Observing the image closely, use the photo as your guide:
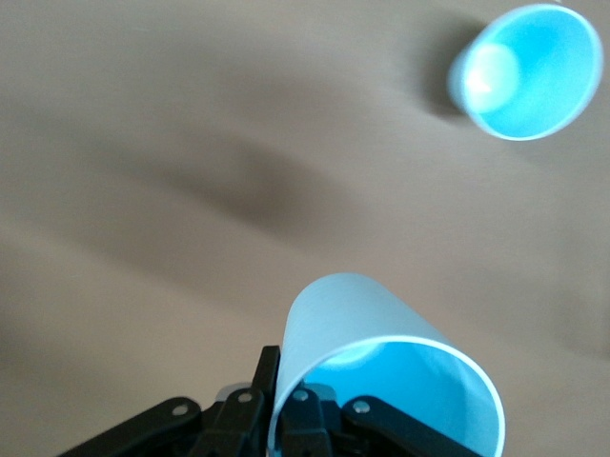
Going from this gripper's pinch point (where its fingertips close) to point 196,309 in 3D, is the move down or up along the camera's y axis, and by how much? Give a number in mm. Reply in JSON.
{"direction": "down", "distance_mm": 30}

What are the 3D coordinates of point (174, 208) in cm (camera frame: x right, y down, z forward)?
(-13.4, -2.2, 37.2)

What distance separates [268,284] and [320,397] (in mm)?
268

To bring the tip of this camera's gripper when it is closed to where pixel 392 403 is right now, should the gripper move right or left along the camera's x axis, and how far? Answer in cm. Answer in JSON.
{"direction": "right", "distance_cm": 5.1}

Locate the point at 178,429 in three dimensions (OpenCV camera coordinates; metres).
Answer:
(-0.036, 0.056, 0.102)

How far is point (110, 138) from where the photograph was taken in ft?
1.159

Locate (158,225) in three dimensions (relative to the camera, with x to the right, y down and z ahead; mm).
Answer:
(-154, -5, 381)

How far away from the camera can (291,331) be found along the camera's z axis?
0.518 feet

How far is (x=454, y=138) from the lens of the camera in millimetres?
320

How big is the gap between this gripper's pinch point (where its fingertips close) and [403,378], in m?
0.061

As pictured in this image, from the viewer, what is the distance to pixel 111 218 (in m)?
0.384

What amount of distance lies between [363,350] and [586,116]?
275 mm

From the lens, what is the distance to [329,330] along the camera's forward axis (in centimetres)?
13.0

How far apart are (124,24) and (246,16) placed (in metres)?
0.108

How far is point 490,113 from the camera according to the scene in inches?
11.68

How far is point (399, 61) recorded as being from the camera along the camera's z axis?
0.303 meters

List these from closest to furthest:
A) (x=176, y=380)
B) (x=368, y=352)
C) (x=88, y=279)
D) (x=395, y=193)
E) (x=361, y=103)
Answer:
(x=368, y=352) < (x=361, y=103) < (x=395, y=193) < (x=88, y=279) < (x=176, y=380)

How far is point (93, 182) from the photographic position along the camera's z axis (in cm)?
37.2

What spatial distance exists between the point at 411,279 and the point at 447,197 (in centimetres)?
9.0

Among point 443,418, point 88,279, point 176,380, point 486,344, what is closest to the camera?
point 443,418

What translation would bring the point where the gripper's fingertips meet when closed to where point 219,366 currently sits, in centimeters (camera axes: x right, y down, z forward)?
(-9.4, 10.3, 27.6)

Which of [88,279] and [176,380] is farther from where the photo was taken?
[176,380]

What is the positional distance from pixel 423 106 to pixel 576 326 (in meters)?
0.273

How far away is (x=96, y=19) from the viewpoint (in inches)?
12.42

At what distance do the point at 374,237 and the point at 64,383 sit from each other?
44.5cm

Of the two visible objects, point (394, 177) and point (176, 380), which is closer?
point (394, 177)

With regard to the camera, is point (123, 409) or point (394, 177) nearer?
point (394, 177)
